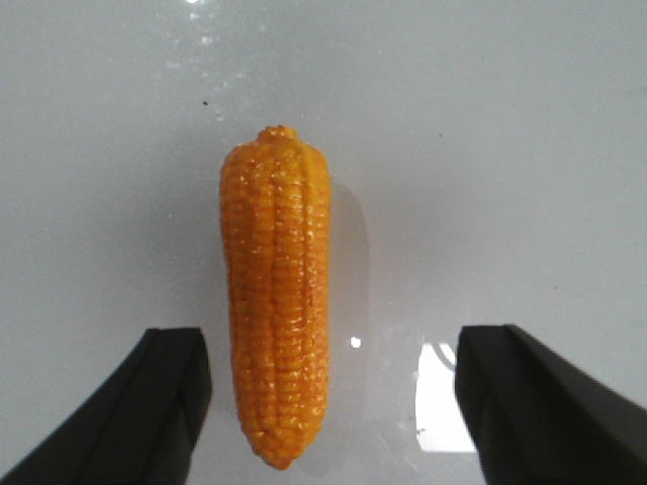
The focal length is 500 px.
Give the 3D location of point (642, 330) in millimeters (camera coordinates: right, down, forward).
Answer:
(136, 42, 212)

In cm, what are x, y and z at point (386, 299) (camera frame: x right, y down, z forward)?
(3.0, 3.1, 22.4)

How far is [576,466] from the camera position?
7.4cm

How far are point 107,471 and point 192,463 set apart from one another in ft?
0.591

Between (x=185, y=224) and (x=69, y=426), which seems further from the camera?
(x=185, y=224)

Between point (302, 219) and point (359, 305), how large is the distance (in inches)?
2.34

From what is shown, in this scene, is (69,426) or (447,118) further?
(447,118)

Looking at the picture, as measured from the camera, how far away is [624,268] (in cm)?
21.4

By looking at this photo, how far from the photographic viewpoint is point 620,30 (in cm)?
21.5

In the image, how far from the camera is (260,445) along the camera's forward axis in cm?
19.6

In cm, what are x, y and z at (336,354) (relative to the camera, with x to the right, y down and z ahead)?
(0.7, 5.6, 22.6)

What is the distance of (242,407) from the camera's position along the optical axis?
7.74 inches

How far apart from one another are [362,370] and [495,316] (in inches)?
2.49

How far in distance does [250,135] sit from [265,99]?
1.8cm

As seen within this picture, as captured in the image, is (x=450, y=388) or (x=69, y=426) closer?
(x=69, y=426)

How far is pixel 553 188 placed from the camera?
217mm

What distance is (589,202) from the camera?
0.215 metres

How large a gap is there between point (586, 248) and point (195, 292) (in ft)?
0.573

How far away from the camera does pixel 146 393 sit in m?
0.087

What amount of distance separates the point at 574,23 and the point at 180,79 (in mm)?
177

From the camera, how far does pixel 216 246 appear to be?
0.231m
